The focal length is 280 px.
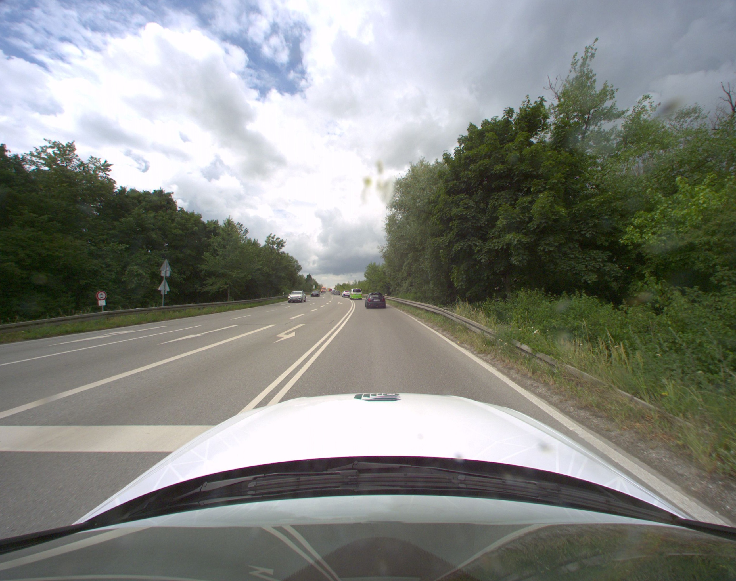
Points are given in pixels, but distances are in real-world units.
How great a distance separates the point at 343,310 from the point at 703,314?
2026cm

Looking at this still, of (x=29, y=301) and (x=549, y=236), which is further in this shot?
(x=29, y=301)

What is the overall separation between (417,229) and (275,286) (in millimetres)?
35377

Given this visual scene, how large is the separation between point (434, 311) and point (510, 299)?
11.6ft

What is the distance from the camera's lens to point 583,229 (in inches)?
438

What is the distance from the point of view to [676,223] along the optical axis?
8.85 metres

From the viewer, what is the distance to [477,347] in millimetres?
6619

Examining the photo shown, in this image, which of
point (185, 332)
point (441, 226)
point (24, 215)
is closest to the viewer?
point (185, 332)

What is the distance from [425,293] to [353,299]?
22.7 meters

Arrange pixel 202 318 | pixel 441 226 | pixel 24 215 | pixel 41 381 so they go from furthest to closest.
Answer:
pixel 24 215
pixel 202 318
pixel 441 226
pixel 41 381

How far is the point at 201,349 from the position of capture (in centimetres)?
752

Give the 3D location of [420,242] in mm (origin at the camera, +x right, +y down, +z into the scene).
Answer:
(3974, -3847, 23192)

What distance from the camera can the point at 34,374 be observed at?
5.41 metres

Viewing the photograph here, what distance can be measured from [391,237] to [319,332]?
1875 cm

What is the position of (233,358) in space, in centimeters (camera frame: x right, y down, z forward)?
(-326, 161, 642)

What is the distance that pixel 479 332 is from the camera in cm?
774

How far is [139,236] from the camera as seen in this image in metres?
27.0

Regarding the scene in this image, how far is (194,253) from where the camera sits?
31752mm

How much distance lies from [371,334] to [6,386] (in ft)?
26.3

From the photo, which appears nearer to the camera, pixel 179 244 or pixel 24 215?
pixel 24 215

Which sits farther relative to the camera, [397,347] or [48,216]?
[48,216]

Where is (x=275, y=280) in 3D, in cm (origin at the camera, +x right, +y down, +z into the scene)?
(-1688, -147, 4758)

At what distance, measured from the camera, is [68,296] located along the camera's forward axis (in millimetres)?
20712
